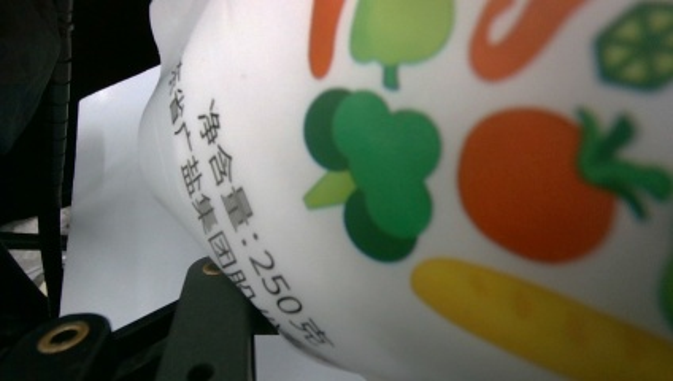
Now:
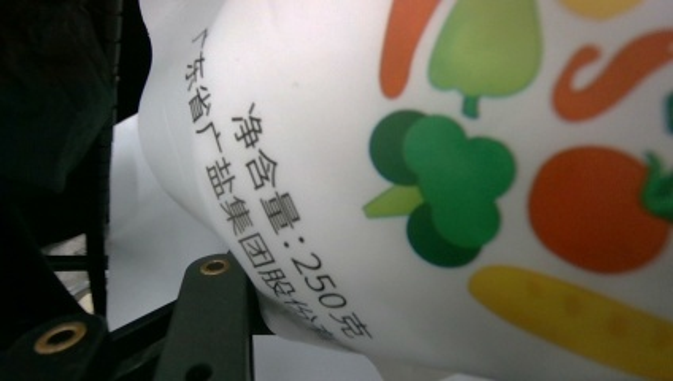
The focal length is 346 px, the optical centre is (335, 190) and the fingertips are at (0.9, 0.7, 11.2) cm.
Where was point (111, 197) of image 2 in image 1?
[74, 170]
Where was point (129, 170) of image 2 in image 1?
[96, 142]
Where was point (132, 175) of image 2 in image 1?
[99, 147]
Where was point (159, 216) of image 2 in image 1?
[121, 193]
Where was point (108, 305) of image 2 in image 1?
[62, 288]
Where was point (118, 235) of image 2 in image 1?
[77, 211]
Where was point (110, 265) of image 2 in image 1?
[68, 246]
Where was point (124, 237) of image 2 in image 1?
[84, 213]
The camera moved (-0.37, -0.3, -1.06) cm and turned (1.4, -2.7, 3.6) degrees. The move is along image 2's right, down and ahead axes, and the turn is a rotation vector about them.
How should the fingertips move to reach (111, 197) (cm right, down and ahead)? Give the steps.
Match in image 1: (74, 170)
Lens distortion: small, but the point shifts too little to triangulate reliably
Depth ≈ 27.0 cm
Right of the camera = (x - centre x) × depth / focal length = (111 - 335) × 27.0 / 346 = -17.5 cm
Down from the camera = (y - centre y) × depth / focal length = (197 - 190) × 27.0 / 346 = 0.5 cm
From the fingertips = (right, down, depth) - fingertips = (-17.5, 0.5, 27.0) - (0.9, 0.7, 11.2) = (-18.4, -0.2, 15.8) cm
Between the fingers? no
